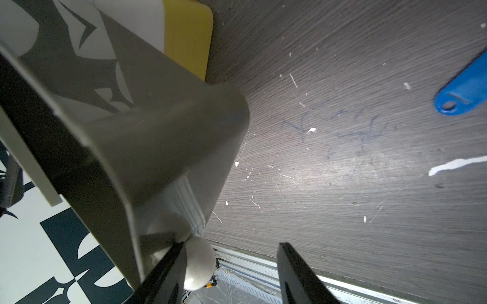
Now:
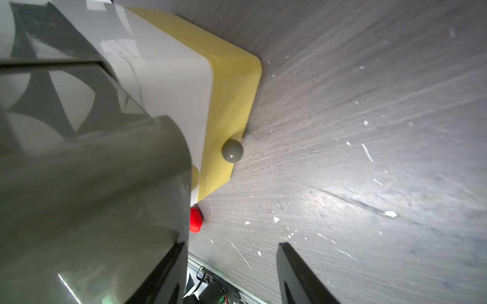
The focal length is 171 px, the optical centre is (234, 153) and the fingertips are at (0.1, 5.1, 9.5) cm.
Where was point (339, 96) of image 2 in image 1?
[271, 34]
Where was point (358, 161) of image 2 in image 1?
[288, 89]
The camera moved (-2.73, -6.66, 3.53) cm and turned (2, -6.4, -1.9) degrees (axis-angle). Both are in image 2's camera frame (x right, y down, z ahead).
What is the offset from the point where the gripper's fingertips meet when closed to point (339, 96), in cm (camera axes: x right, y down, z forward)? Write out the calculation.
Same point in image 1: (271, 34)
Lens distortion: small, but non-square pixels can throw off triangulation
Depth by eye ~ 15.0 cm
Right of the camera ~ 9.2 cm
Down from the camera ~ -4.7 cm
From the fingertips = (right, down, depth) - fingertips = (9.2, -4.7, 15.0) - (0.1, 5.1, 9.5) = (9.1, -9.8, 5.5) cm
Between the fingers? no
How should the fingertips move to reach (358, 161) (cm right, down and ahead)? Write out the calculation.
Same point in image 1: (288, 89)
Lens distortion: small, but non-square pixels can throw off triangulation
Depth by eye ~ 15.7 cm
Right of the camera = (x - centre x) * depth / focal length = (358 - 234) * 15.7 / 171 = 11.4 cm
Down from the camera = (y - centre y) * depth / focal length = (161 - 153) * 15.7 / 171 = 0.7 cm
From the fingertips = (right, down, depth) - fingertips = (11.4, 0.7, 15.7) - (0.1, 5.1, 9.5) = (11.3, -4.4, 6.2) cm
Between the fingers? no
